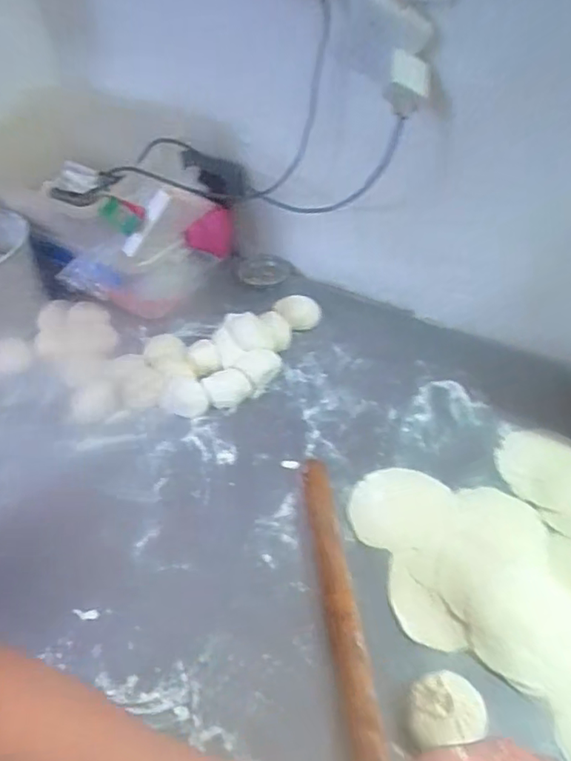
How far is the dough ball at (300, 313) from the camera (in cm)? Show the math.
Opposite edges: (273, 310), (321, 310)
Real size ≈ 7.5 cm
Size in the image = 321 − 273 = 48 px
Focal length ≈ 570 px
Distance from the camera = focal length × real size ÷ size in the image = 570 × 7.5 ÷ 48 = 89.1 cm
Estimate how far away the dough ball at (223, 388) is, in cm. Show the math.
Opposite edges: (207, 398), (248, 379)
Real size ≈ 6.1 cm
Size in the image = √((248 − 207)² + (398 − 379)²) = 45 px
Distance from the camera = focal length × real size ÷ size in the image = 570 × 6.1 ÷ 45 = 77.3 cm
